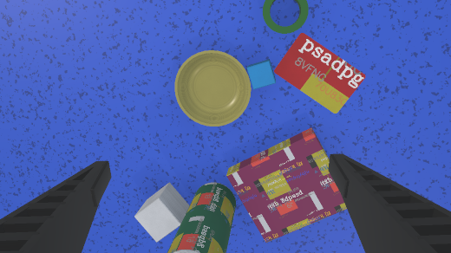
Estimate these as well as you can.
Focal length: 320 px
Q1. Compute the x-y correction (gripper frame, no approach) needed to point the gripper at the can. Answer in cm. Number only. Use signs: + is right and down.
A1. -1.6, 16.6

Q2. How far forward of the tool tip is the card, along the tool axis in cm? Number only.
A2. 24.3

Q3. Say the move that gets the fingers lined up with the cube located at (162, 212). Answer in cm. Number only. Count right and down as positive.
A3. -6.5, 20.4

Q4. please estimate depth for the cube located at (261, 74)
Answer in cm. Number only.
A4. 34.3

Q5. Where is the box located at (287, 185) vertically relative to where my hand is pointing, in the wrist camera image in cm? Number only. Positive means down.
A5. 16.9

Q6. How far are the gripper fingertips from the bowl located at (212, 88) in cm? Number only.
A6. 26.7

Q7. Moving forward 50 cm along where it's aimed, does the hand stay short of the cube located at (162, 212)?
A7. No

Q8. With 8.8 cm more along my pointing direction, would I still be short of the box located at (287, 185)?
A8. Yes

